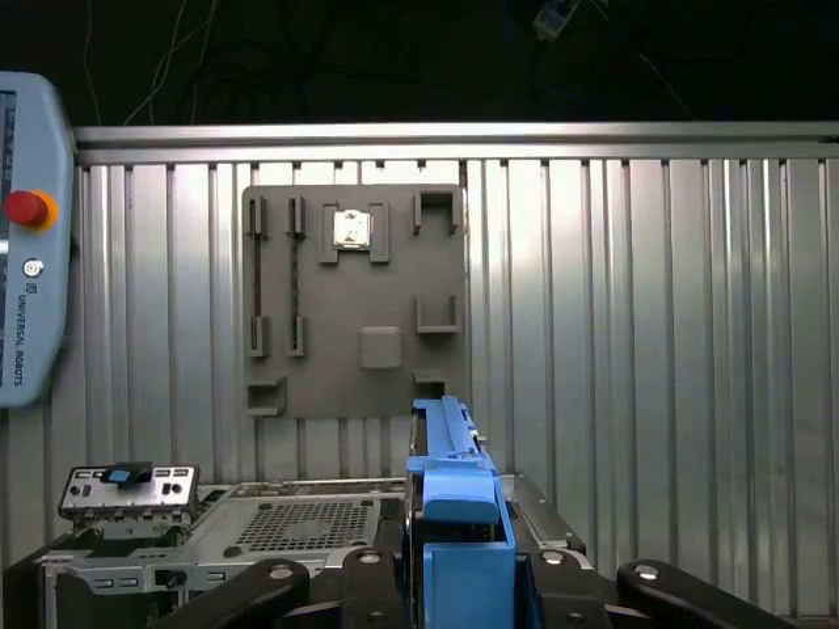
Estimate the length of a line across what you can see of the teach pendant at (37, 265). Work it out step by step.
Actual span: about 28.6 cm
Opposite edges: (37, 75), (37, 399)
Span in the image = 399 - 75 = 324 px
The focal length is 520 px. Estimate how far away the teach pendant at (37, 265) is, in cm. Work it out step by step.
Distance from the camera = focal length * actual span / span in the image = 520 * 28.6 / 324 = 45.9 cm
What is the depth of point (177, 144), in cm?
49.1
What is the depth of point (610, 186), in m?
0.500
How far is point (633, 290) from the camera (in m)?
0.500
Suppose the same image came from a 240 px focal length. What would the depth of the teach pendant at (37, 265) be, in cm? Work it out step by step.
Distance from the camera = focal length * actual span / span in the image = 240 * 28.6 / 324 = 21.2 cm
